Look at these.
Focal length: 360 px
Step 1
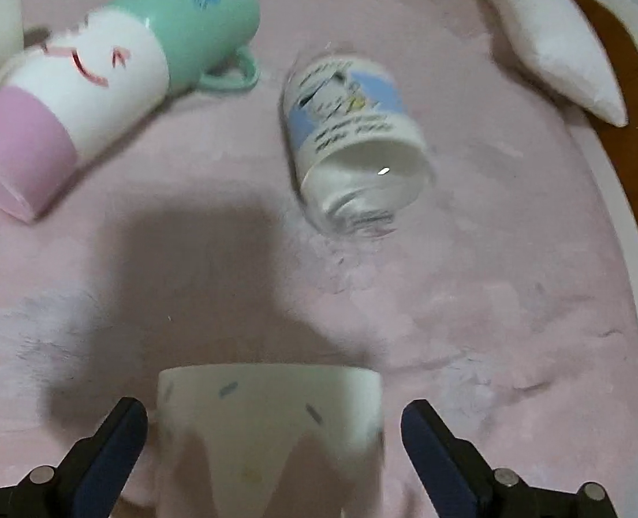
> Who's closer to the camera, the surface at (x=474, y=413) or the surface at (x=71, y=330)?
surface at (x=71, y=330)
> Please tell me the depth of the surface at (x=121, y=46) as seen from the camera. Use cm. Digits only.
13.5
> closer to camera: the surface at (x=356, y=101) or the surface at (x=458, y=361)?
surface at (x=356, y=101)
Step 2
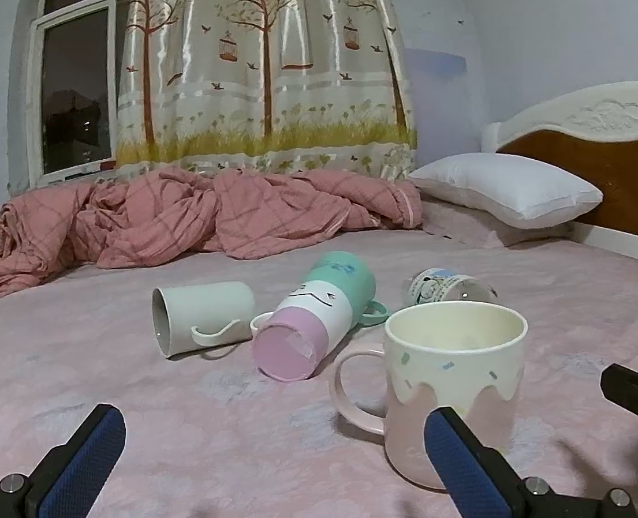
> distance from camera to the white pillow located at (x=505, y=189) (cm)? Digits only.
86.7
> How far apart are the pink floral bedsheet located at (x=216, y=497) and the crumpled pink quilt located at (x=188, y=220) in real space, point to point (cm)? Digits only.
93.3
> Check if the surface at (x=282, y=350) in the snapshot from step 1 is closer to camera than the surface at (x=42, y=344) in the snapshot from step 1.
No.
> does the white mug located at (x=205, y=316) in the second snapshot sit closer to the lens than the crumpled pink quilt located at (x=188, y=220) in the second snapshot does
Yes.
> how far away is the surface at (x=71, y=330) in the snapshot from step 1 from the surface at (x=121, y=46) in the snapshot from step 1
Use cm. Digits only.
14.3
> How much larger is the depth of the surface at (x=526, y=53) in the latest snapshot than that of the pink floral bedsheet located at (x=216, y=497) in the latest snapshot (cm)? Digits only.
100.5
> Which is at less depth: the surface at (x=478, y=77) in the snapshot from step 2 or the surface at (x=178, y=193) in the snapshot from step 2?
surface at (x=178, y=193) in the snapshot from step 2
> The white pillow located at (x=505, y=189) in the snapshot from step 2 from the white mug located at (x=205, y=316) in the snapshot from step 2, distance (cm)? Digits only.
85.2
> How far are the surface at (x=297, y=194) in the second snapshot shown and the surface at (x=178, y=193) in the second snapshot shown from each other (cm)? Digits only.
38.4
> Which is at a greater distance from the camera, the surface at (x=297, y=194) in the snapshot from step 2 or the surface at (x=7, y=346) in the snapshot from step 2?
surface at (x=297, y=194) in the snapshot from step 2
